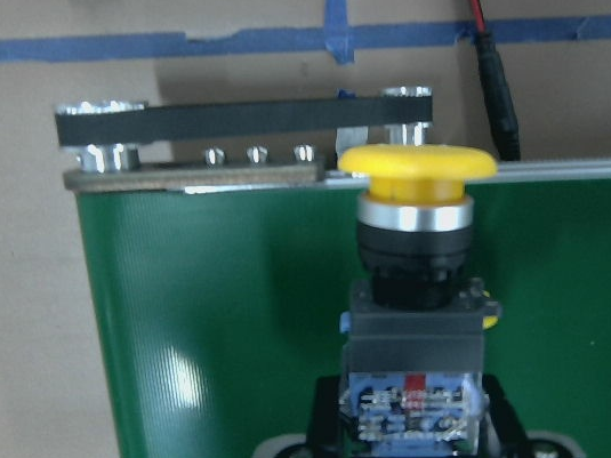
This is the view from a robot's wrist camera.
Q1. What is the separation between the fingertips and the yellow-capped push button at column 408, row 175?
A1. The yellow-capped push button at column 408, row 175 is 7.6 centimeters away.

